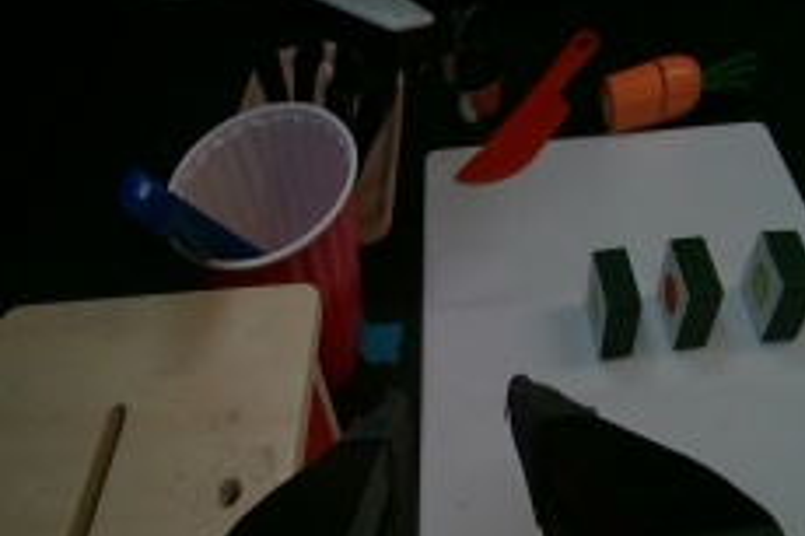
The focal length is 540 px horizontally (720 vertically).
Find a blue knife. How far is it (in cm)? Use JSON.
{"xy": [159, 211], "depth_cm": 19.6}
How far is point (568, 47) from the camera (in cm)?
48.0
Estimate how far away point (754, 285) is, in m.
0.311
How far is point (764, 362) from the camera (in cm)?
30.0
